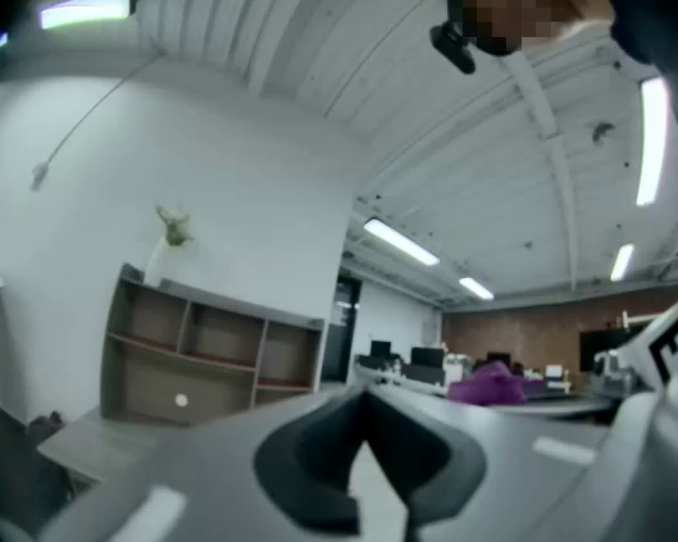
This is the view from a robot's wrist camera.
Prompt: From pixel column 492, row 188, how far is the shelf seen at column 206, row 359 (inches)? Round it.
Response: 101 in

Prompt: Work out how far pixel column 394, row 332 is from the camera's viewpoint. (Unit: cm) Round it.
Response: 443 cm

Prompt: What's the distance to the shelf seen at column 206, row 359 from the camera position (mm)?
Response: 621 mm

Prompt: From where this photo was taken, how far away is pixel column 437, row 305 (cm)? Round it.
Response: 508 cm

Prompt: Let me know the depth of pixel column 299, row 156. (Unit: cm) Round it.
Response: 115 cm

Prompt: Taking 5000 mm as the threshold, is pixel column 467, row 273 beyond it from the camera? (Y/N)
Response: N

